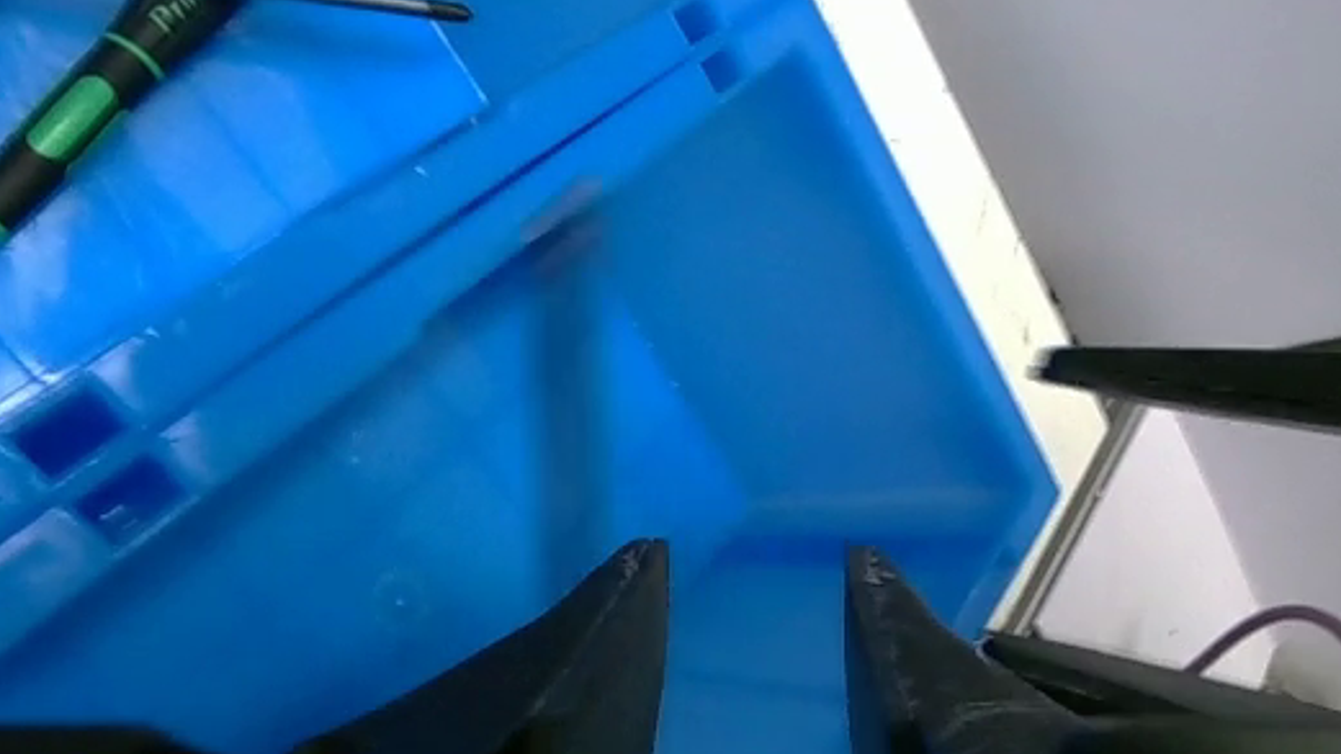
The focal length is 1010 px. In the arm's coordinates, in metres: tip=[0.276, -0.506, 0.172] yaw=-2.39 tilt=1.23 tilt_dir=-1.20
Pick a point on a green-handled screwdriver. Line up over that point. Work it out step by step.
Green-handled screwdriver: at (101, 70)
Going straight down, the gripper lands at: (341, 591)
Offset right in the image ≈ -0.067 m
Offset up in the image ≈ 0.106 m
Image right, in the arm's axes = (cos(yaw), sin(yaw)) = (cos(-2.39), sin(-2.39)) = (-0.731, -0.683)
Image up, in the arm's axes = (-sin(yaw), cos(yaw)) = (0.683, -0.731)
Move = offset right * image right + offset up * image up = -0.067 * (-0.731, -0.683) + 0.106 * (0.683, -0.731) = (0.121, -0.032) m
New position = tip + move = (0.276, -0.506) + (0.121, -0.032) = (0.397, -0.538) m
Distance to move = sqrt(0.121^2 + (-0.032)^2) = 0.125 m
Lined up before moving (within 0.02 m)? 0.125 >= 0.02, so no
